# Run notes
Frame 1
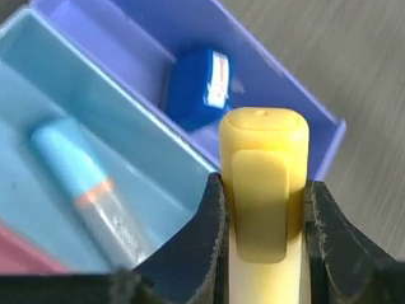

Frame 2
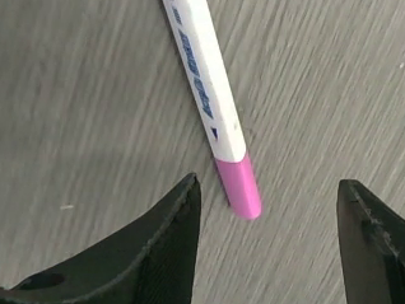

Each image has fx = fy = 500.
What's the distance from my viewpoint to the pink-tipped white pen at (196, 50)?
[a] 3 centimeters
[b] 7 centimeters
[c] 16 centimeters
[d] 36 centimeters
c
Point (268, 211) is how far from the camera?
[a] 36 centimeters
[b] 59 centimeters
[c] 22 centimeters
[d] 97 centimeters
c
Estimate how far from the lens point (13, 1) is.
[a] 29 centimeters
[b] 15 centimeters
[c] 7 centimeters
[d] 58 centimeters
b
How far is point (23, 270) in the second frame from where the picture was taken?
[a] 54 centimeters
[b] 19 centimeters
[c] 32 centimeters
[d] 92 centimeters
b
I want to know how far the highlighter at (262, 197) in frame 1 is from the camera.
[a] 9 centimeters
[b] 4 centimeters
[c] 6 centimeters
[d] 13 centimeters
d
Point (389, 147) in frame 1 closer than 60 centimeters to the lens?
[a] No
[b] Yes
b
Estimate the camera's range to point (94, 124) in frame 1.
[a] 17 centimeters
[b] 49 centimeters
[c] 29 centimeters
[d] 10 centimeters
c
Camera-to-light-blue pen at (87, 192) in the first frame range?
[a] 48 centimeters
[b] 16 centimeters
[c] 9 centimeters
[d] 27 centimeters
d
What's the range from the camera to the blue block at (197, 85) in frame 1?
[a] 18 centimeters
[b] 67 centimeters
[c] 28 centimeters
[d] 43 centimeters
c
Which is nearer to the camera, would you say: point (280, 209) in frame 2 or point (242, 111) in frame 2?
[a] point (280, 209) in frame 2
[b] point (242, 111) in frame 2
b
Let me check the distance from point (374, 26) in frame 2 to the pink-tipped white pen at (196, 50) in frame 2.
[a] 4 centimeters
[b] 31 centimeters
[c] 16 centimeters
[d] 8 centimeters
d
